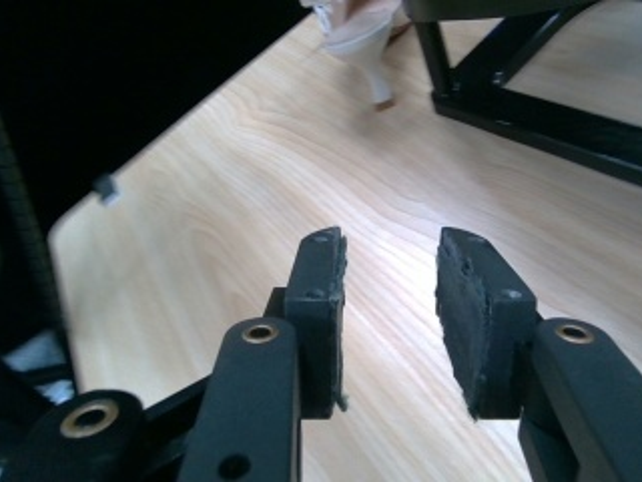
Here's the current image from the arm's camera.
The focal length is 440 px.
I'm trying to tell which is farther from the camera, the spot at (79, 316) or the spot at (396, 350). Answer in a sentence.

The spot at (79, 316) is farther.

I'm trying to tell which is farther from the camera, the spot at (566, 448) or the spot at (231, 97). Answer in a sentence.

The spot at (231, 97) is farther.

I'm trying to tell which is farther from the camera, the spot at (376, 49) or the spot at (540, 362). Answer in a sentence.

The spot at (376, 49) is farther.

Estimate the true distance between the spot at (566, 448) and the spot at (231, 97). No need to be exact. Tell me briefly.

Approximately 46 centimetres.

